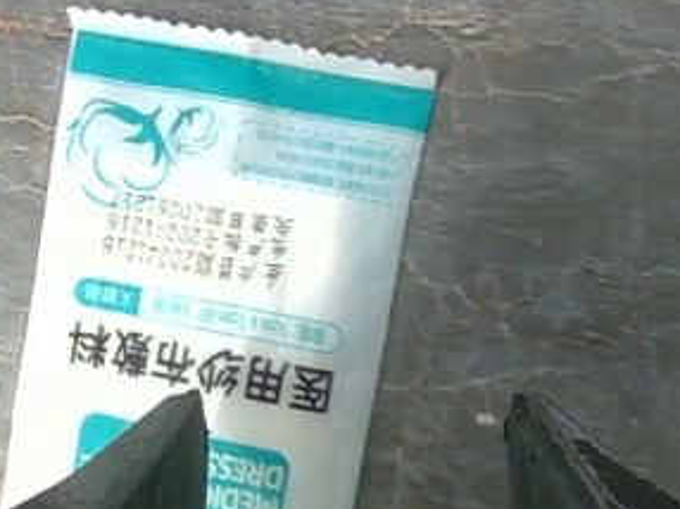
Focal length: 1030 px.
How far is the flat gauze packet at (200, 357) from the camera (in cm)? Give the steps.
True size: about 5.8 cm
Endpoints: (27, 324), (373, 390)
Apparent size = sqrt((373 - 27)^2 + (390 - 324)^2) = 352 px
Distance = focal length * true size / apparent size = 1030 * 5.8 / 352 = 17.0 cm
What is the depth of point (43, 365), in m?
0.17
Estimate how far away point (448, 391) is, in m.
0.16
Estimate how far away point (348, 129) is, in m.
0.16
